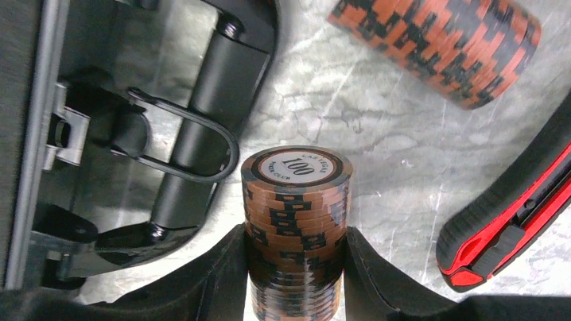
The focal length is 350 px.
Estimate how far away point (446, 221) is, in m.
0.192
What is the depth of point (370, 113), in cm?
16.1
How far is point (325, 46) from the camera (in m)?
0.147
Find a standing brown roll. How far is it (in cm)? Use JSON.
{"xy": [295, 230], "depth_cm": 11.4}
